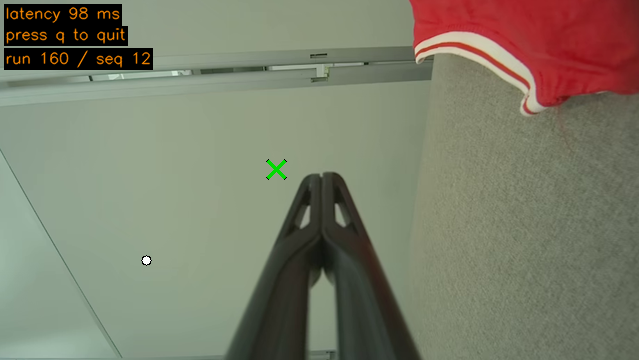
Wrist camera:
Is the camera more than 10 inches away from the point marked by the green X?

yep

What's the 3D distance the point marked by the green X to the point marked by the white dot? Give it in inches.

14.7

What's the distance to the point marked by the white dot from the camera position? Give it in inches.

30.0

